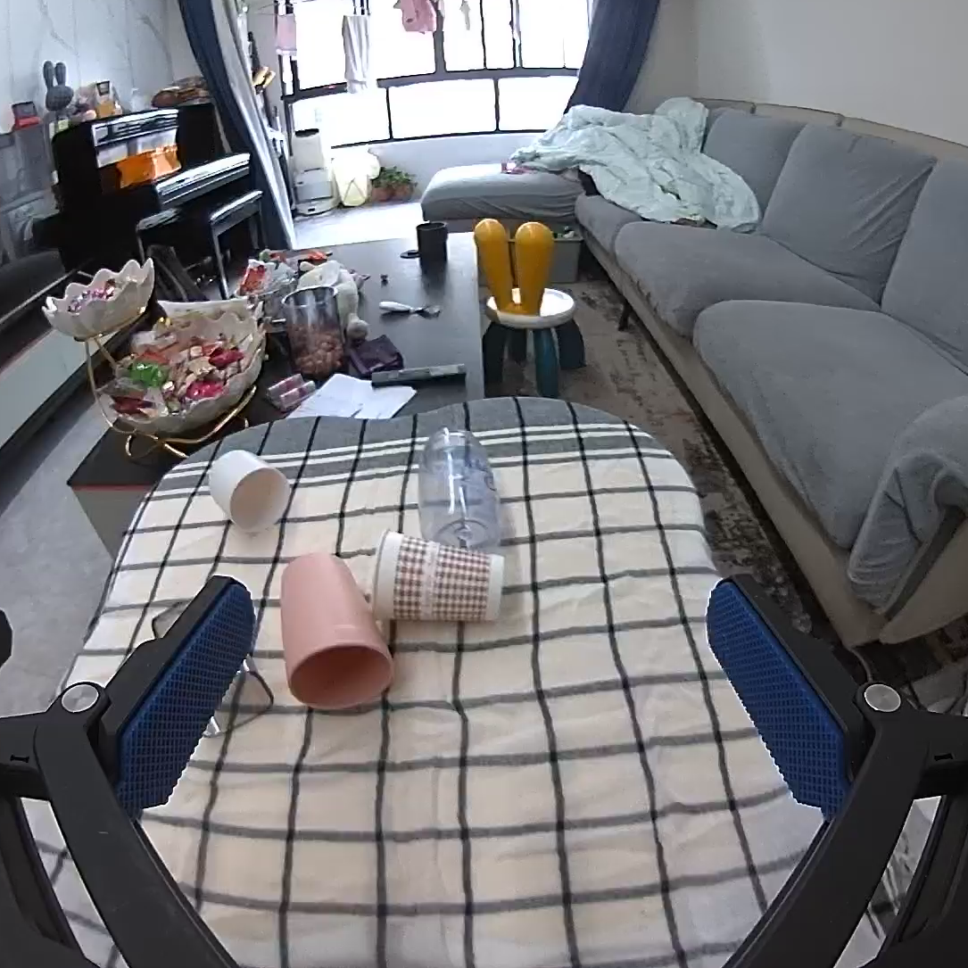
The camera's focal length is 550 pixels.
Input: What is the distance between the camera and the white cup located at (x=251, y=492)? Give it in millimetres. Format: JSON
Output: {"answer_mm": 479}
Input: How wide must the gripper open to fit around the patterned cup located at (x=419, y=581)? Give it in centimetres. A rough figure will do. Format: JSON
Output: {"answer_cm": 6}
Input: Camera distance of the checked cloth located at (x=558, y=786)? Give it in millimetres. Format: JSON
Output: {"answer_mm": 293}
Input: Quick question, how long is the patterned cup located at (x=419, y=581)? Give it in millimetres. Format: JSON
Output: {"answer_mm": 92}
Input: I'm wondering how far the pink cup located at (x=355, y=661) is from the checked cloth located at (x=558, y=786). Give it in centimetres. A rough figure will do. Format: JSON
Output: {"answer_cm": 16}
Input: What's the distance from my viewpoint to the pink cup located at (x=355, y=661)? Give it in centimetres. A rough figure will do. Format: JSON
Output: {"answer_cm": 36}
